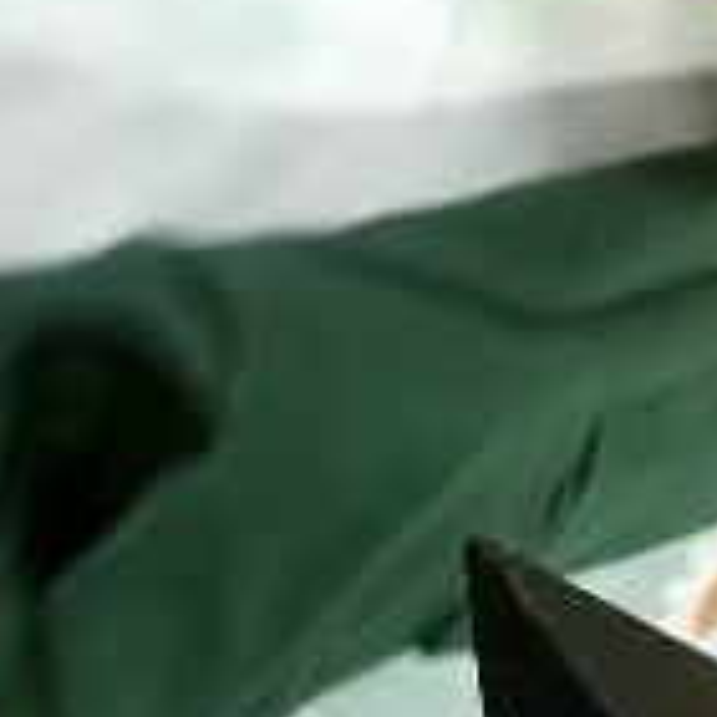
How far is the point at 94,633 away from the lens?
10.74 inches

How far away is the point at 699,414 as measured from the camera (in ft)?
1.287

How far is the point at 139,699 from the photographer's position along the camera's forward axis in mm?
290

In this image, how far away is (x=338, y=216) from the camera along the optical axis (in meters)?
0.274

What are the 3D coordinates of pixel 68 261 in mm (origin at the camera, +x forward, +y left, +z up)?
(229, 55, 18)

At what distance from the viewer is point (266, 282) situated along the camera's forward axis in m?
0.264

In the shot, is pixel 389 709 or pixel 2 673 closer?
pixel 2 673

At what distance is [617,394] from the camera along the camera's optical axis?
35.3cm

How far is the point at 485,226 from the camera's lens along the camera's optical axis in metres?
0.307

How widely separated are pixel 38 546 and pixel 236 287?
6.9cm

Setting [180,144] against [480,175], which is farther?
[480,175]

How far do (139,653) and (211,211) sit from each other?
109mm

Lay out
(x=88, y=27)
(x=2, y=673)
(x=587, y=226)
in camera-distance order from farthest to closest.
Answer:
1. (x=587, y=226)
2. (x=2, y=673)
3. (x=88, y=27)

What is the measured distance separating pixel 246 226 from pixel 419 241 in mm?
53

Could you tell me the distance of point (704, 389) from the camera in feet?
1.276

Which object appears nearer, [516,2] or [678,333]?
[516,2]

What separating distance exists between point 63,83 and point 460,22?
99 millimetres

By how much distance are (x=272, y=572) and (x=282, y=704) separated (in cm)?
5.6

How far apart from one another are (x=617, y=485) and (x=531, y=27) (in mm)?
153

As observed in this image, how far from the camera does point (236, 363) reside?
0.265 metres

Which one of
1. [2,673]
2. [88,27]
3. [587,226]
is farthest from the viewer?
[587,226]

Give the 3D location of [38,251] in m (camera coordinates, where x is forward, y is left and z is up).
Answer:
(0.223, 0.059, 0.020)

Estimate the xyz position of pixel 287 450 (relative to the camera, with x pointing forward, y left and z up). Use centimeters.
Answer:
(28.7, 1.7, -2.2)
